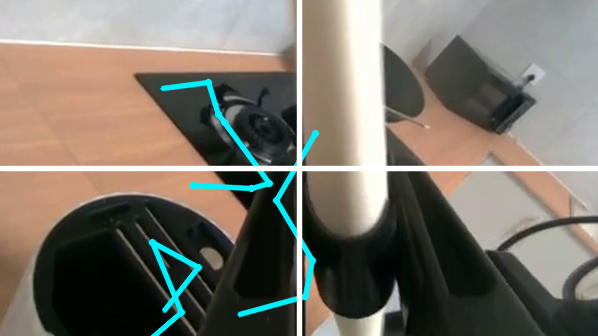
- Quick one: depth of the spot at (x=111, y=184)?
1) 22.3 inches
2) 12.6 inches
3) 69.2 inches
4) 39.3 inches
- 1) 22.3 inches
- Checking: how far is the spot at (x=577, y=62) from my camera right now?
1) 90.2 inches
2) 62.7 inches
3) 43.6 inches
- 2) 62.7 inches
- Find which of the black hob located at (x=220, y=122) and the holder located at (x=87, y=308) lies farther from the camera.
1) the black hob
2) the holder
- 1) the black hob
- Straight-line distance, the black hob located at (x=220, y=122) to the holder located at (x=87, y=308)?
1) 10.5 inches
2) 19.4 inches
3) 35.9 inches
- 2) 19.4 inches
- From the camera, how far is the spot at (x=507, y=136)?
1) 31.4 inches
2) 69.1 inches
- 2) 69.1 inches
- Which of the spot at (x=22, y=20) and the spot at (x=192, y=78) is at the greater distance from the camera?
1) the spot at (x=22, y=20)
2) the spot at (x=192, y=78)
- 2) the spot at (x=192, y=78)
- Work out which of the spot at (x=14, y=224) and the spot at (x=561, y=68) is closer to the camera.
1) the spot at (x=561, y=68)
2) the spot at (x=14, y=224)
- 2) the spot at (x=14, y=224)
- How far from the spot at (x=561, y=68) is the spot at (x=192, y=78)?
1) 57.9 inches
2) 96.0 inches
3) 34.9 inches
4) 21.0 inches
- 1) 57.9 inches
